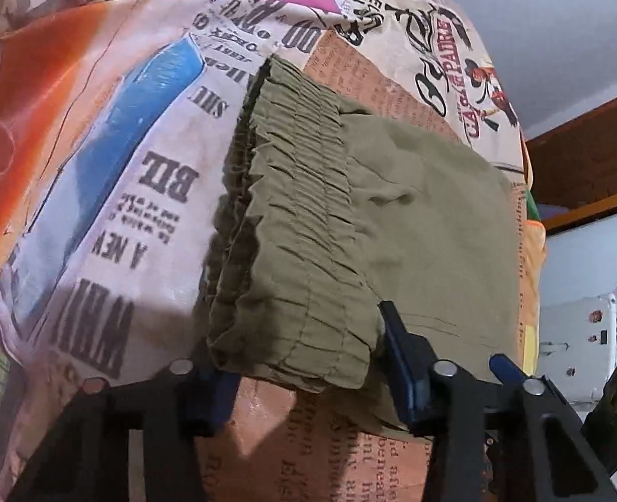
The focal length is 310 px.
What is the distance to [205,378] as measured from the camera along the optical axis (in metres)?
0.080

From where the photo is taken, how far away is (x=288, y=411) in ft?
0.383

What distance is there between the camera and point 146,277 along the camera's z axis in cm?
10.8

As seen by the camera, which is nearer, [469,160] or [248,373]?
[248,373]

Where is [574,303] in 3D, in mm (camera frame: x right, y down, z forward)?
(921, 203, 771)

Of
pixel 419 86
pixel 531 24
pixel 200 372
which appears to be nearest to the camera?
pixel 200 372

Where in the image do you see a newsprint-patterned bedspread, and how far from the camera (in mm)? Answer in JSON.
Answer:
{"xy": [121, 188], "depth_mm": 117}

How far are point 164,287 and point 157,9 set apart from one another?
216 millimetres

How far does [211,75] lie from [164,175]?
0.284 ft

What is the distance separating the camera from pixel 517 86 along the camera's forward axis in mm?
1493

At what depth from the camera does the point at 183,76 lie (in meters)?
0.161

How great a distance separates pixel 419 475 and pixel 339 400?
75 mm

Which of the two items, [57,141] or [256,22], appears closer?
[57,141]

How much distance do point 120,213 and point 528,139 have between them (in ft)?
8.723

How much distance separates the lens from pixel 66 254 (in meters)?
0.105

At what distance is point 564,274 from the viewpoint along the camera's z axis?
1.045 metres

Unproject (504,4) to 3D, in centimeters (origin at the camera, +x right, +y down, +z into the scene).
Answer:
(101.2, -124.9, 95.7)

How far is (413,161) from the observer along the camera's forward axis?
0.228 m
